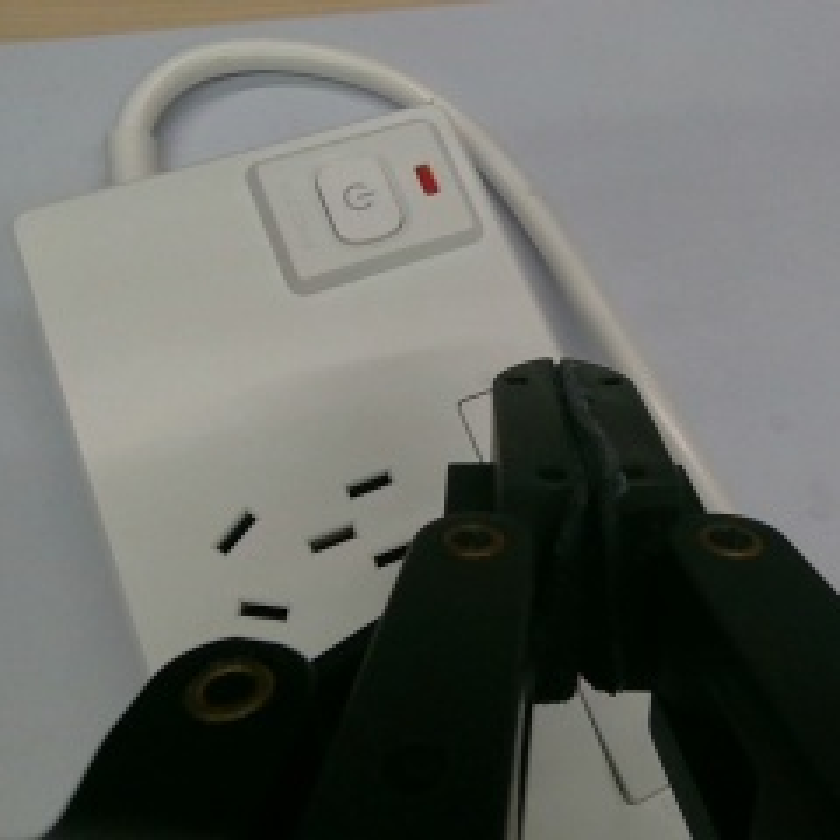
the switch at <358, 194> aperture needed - 13 millimeters.
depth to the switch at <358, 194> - 144 millimeters.
